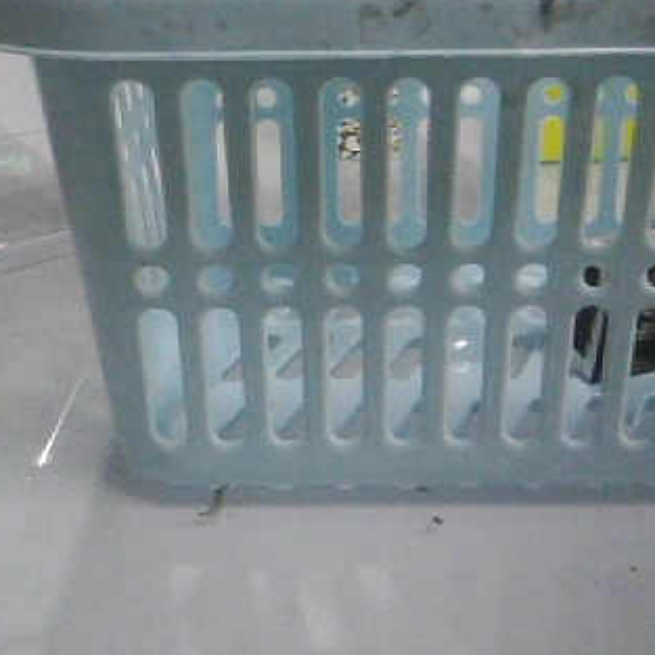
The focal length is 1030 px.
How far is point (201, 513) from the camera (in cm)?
34.9
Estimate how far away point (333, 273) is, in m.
0.31
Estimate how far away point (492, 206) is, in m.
0.30
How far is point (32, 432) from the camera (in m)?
0.39
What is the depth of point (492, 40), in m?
0.26
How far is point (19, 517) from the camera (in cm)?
34.9
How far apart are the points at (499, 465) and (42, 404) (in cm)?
18.6
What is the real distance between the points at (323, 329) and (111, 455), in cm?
11.5
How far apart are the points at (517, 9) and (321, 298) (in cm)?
11.0
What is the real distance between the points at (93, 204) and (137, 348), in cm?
5.0
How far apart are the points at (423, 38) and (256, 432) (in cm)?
14.9
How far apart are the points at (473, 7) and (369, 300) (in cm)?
10.1
